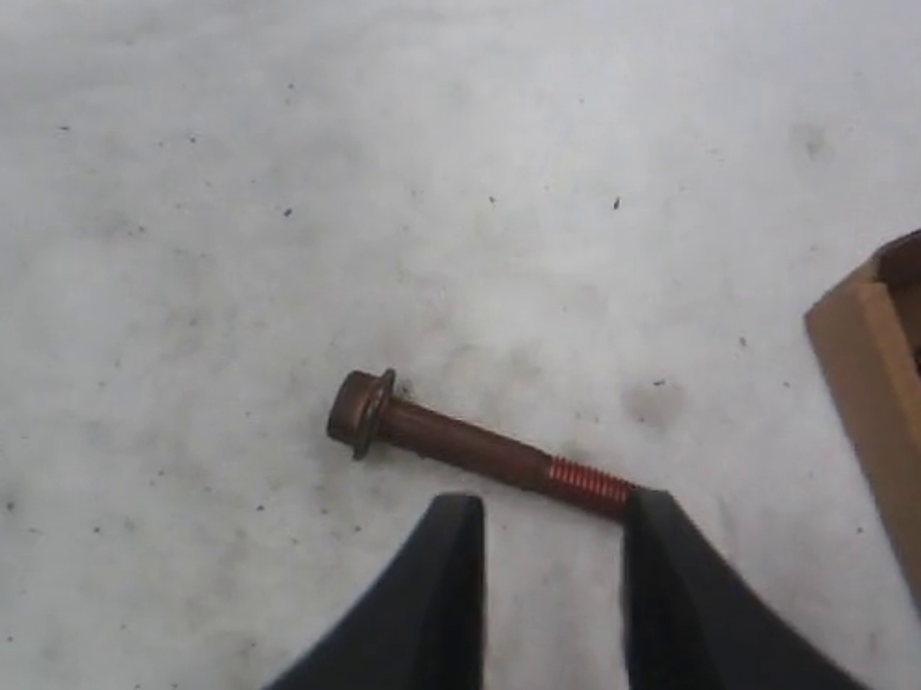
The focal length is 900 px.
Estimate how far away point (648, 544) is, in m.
0.100
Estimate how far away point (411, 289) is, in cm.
20.6
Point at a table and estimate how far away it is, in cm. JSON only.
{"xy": [243, 126], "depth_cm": 21.2}
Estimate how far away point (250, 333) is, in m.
0.202
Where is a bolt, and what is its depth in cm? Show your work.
Position in the image: (472, 448)
Edge pixels: (337, 397), (575, 508)
Apparent size = sqrt((575 - 337)**2 + (508 - 397)**2) = 263 px
Actual size ~ 5.7 cm
Distance = focal length * actual size / apparent size = 900 * 5.7 / 263 = 19.5 cm
